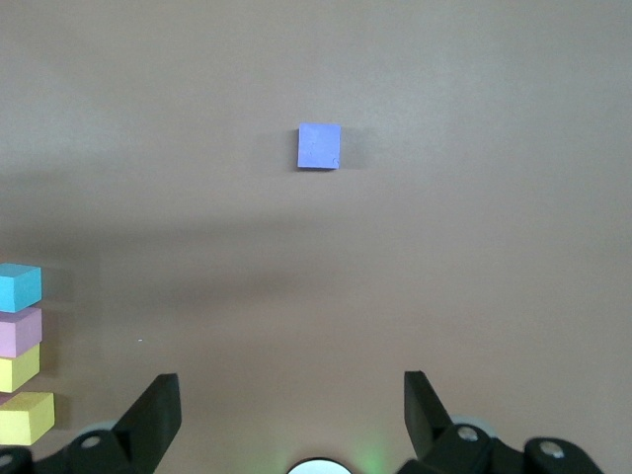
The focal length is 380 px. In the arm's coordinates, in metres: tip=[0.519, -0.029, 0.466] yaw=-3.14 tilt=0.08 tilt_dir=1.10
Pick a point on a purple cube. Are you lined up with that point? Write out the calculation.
Purple cube: at (318, 147)
Going straight down, the gripper lands at: (320, 219)
Error right in the picture ≈ 0.000 m
Error up in the picture ≈ 0.113 m
Picture right, in the arm's axes = (cos(yaw), sin(yaw)) = (cos(-3.14), sin(-3.14)) = (-1.000, -0.002)
Picture up, in the arm's axes = (-sin(yaw), cos(yaw)) = (0.002, -1.000)
Move = error right * picture right + error up * picture up = 0.000 * (-1.000, -0.002) + 0.113 * (0.002, -1.000) = (0.000, -0.113) m
Target = tip + move = (0.519, -0.029) + (0.000, -0.113) = (0.519, -0.142) m
Length of the move = sqrt(0.000^2 + (-0.113)^2) = 0.113 m
Lined up (within 0.02 m)? 0.113 >= 0.02, so no
